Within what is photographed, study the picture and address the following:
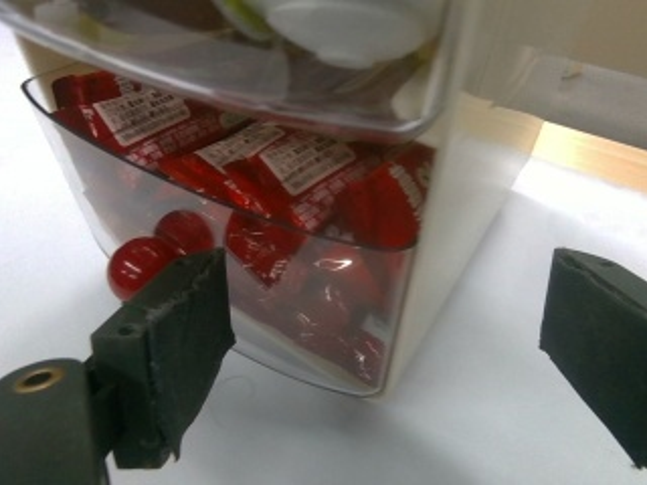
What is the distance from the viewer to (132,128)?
132 millimetres

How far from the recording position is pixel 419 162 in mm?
107

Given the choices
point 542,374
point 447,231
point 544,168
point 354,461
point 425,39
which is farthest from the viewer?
point 544,168

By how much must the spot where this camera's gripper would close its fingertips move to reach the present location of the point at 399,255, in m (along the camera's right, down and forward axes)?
(0.000, -0.004, -0.023)

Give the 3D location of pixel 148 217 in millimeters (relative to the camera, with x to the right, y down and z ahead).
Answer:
(-51, -7, 132)

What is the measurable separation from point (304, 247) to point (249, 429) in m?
0.068

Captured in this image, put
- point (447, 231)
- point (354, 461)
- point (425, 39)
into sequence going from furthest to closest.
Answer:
point (354, 461) → point (447, 231) → point (425, 39)

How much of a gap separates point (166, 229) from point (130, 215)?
0.025 m

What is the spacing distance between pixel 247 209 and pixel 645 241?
0.651 ft

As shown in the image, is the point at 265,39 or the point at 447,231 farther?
the point at 447,231

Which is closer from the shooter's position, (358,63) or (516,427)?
(358,63)

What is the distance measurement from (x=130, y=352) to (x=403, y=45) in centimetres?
6.1

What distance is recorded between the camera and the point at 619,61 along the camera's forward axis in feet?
4.056

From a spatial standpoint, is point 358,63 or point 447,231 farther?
point 447,231

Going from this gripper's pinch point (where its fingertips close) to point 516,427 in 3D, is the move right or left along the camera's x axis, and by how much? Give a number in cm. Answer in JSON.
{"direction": "right", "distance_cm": 4.8}

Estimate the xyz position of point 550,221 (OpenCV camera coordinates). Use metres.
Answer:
(0.114, -0.011, 0.213)

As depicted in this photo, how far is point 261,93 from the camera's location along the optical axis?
0.078 m

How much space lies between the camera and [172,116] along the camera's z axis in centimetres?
13.9

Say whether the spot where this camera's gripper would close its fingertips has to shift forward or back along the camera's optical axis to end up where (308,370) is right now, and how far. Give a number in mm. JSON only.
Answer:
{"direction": "forward", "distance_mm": 28}

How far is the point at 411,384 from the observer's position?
0.150 metres

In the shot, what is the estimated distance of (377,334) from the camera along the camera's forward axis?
109mm

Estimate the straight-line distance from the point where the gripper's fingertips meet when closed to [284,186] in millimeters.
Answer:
33

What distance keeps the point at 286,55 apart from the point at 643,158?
325mm

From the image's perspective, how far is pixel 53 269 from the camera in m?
0.187

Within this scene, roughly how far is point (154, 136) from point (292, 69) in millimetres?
73

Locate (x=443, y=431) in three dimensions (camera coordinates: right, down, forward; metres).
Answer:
(0.039, 0.061, 0.139)

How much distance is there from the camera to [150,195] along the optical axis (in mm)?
125
